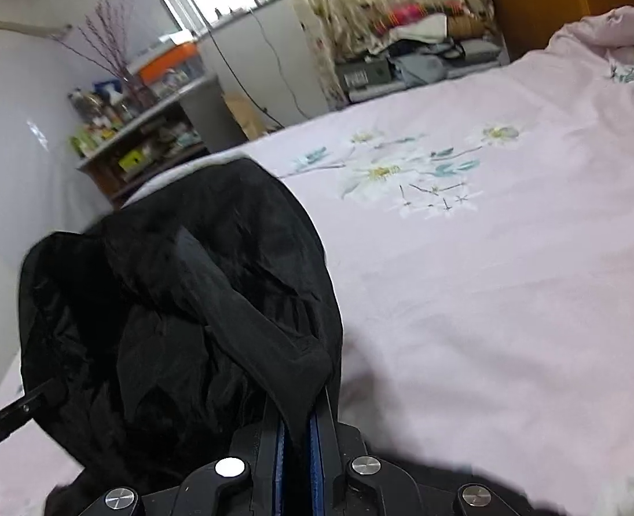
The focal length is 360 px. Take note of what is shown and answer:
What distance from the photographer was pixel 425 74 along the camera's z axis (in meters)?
1.167

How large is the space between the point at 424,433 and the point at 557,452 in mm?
102

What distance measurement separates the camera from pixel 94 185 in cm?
152.6

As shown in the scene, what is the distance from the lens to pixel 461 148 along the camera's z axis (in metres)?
0.512

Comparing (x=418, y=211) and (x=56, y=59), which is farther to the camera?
(x=56, y=59)

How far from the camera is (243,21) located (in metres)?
1.424

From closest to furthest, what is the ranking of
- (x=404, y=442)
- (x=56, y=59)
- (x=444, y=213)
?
(x=404, y=442) → (x=444, y=213) → (x=56, y=59)

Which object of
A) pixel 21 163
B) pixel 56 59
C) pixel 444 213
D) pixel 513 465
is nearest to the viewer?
pixel 513 465

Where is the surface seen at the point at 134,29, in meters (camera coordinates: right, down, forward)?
(-0.876, -1.191, 1.349)

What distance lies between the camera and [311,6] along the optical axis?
1255 mm

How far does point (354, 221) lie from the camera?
0.460 metres

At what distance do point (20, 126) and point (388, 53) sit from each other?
164.7 cm

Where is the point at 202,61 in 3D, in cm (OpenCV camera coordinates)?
(-55.0, -101.7, 154.5)

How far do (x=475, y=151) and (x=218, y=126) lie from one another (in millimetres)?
1340

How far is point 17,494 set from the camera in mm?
273

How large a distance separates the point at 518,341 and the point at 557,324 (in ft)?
0.129

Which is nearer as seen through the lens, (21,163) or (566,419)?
(566,419)

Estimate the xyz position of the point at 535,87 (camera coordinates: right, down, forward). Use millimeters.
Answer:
(476, -386, 603)

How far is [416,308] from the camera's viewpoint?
0.316 m

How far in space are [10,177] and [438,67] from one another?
1785 mm

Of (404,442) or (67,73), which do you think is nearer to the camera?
(404,442)

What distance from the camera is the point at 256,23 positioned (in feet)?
4.692

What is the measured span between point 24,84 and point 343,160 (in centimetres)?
170.7
